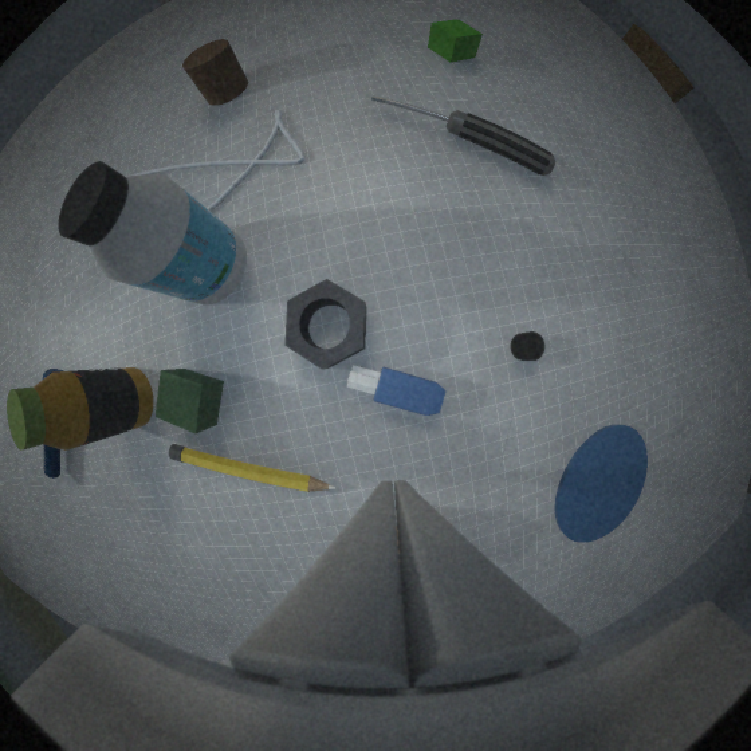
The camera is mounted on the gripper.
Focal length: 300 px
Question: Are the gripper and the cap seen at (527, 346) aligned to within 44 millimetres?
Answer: No.

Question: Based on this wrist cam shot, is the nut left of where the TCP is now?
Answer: Yes.

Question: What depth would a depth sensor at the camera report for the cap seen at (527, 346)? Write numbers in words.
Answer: One hundred forty-eight millimetres.

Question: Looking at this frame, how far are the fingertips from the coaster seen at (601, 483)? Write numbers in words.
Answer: One hundred fifty-four millimetres.

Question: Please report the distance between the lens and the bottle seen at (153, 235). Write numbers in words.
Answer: Eighty-four millimetres.

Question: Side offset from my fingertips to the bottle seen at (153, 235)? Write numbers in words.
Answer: Ninety-one millimetres to the left.

